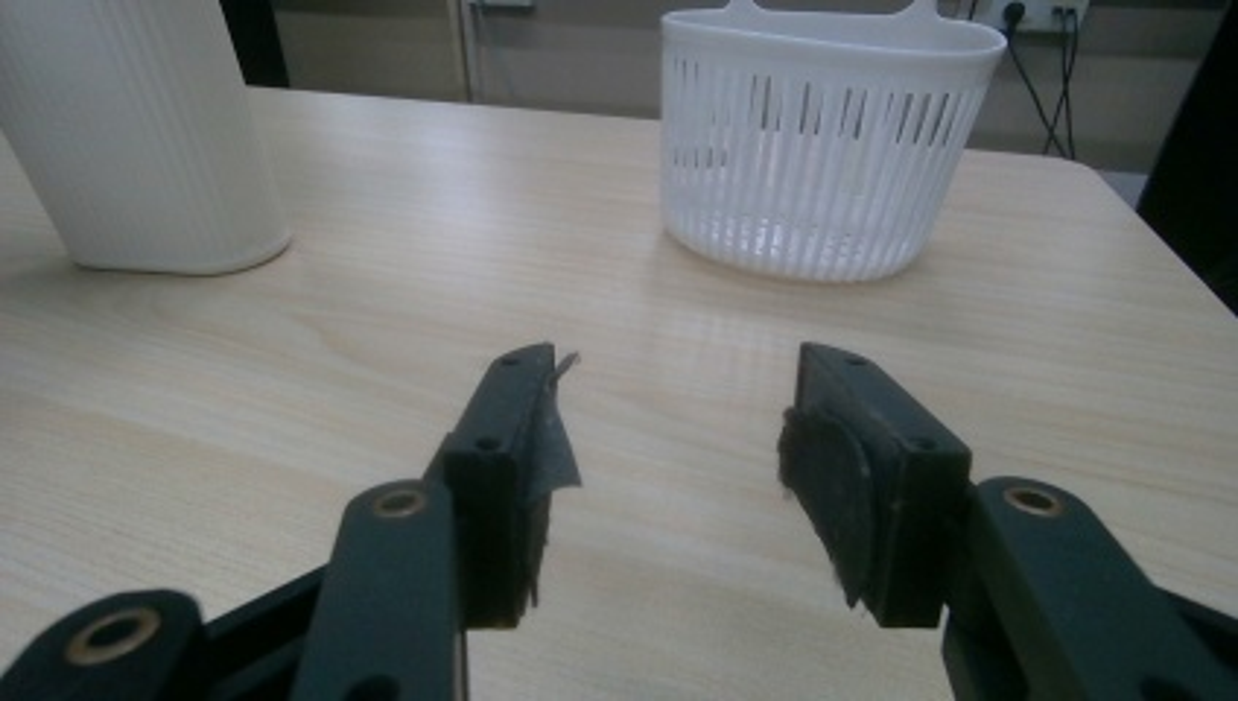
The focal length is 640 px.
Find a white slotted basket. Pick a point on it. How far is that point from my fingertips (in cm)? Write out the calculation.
Where the fingertips would meet: at (668, 388), depth ≈ 11.2 cm
White slotted basket: at (821, 100), depth ≈ 22.9 cm
Ahead = object depth - fingertip depth = 22.9 - 11.2 = 11.7 cm
Right of the fingertips ≈ 6.5 cm
Down from the fingertips ≈ -9.7 cm
Distance = sqrt(ahead^2 + right^2 + down^2) = sqrt(11.7^2 + 6.5^2 + (-9.7)^2) = 16.5 cm
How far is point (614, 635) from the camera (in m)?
0.142
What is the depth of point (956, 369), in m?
0.230
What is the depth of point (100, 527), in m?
0.164
